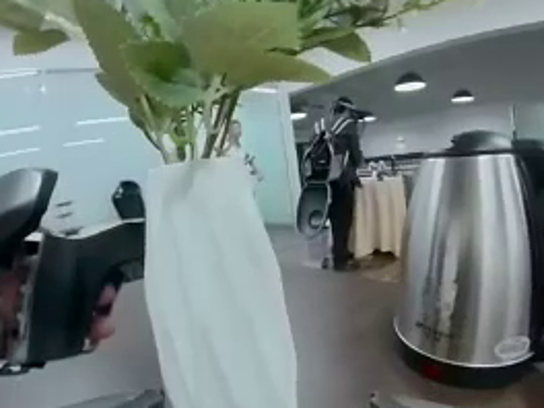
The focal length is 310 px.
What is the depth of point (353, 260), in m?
2.690
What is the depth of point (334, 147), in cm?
232.4
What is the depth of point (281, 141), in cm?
423.0
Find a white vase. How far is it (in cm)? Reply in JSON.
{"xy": [217, 310], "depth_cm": 12.7}
